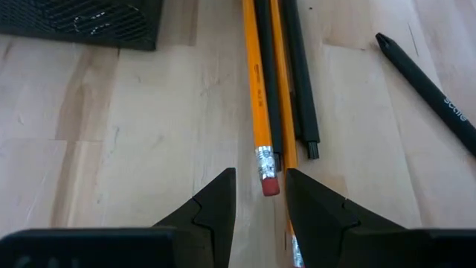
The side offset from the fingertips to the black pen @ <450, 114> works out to 13cm right.
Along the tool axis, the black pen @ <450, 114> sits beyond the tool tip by 6cm.
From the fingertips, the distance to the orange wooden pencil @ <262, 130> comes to 3cm.
